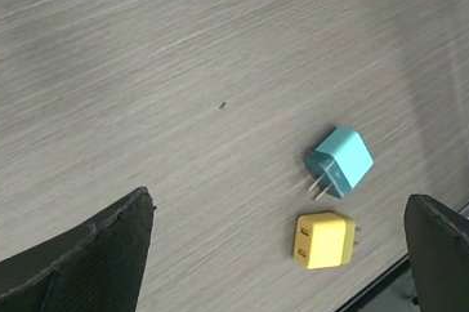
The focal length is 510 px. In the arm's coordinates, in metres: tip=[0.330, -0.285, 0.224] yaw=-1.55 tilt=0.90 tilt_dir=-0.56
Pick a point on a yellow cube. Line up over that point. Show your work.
Yellow cube: at (325, 235)
Where the gripper would land: (97, 120)
Error right in the picture ≈ 0.167 m
Error up in the picture ≈ -0.104 m
Picture right, in the arm's axes = (cos(yaw), sin(yaw)) = (cos(-1.55), sin(-1.55)) = (0.021, -1.000)
Picture up, in the arm's axes = (-sin(yaw), cos(yaw)) = (1.000, 0.021)
Move = error right × picture right + error up × picture up = 0.167 × (0.021, -1.000) + (-0.104) × (1.000, 0.021) = (-0.100, -0.169) m
Goal = tip + move = (0.330, -0.285) + (-0.100, -0.169) = (0.230, -0.454) m
Length of the move = √((-0.100)² + (-0.169)²) = 0.196 m
Lined up before the move (within 0.02 m)? 0.196 ≥ 0.02, so no
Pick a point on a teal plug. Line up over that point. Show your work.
Teal plug: at (339, 163)
Where the gripper would land: (97, 120)
Error right in the picture ≈ 0.177 m
Error up in the picture ≈ -0.046 m
Picture right, in the arm's axes = (cos(yaw), sin(yaw)) = (cos(-1.55), sin(-1.55)) = (0.021, -1.000)
Picture up, in the arm's axes = (-sin(yaw), cos(yaw)) = (1.000, 0.021)
Move = error right × picture right + error up × picture up = 0.177 × (0.021, -1.000) + (-0.046) × (1.000, 0.021) = (-0.042, -0.178) m
Goal = tip + move = (0.330, -0.285) + (-0.042, -0.178) = (0.288, -0.463) m
Length of the move = √((-0.042)² + (-0.178)²) = 0.183 m
Lined up before the move (within 0.02 m)? 0.183 ≥ 0.02, so no
